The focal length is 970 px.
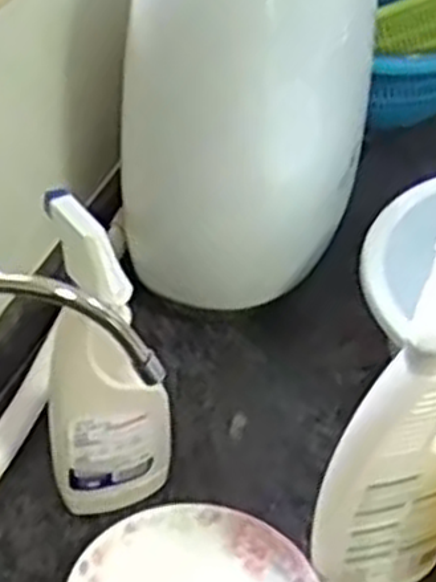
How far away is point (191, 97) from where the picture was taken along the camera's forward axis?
0.787 meters

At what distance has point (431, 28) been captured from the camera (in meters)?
1.056

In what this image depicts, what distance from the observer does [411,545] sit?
0.648 m

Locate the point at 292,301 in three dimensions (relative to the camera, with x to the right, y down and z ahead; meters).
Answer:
(0.068, 0.010, 0.905)

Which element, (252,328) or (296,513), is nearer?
(296,513)

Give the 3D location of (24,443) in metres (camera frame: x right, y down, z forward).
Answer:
(-0.151, 0.119, 0.749)

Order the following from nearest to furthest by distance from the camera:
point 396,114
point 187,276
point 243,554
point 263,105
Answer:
1. point 243,554
2. point 263,105
3. point 187,276
4. point 396,114

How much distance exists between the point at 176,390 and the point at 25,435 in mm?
144

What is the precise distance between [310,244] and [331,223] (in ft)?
0.092

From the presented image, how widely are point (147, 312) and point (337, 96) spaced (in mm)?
250

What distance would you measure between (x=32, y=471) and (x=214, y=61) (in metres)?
0.349

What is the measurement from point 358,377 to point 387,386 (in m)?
0.312

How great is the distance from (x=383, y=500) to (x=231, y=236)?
0.321 meters

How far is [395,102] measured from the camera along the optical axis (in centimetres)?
106.4

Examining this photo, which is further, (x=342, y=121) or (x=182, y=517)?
(x=342, y=121)

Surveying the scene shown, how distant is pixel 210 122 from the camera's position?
802 mm

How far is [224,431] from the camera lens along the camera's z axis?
80.0cm

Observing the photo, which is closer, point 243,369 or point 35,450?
point 35,450

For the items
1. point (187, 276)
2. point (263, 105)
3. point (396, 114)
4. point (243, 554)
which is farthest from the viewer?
point (396, 114)

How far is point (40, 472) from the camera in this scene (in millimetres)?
747

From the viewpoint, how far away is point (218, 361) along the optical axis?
851 mm

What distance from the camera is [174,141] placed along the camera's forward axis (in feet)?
2.668

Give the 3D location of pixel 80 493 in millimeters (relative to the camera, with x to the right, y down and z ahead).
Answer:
(-102, 150, 708)
